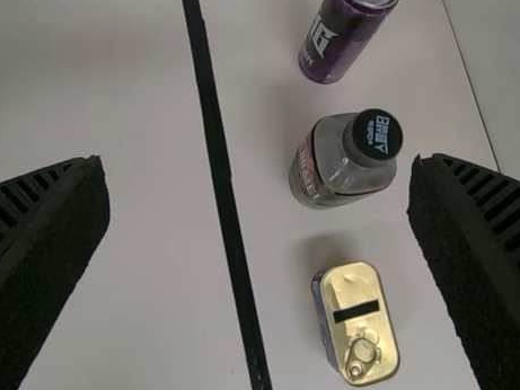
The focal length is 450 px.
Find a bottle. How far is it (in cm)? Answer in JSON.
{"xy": [343, 162], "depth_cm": 32.7}
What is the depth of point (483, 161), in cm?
50.7
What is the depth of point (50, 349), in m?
0.372
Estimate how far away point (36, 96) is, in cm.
43.0
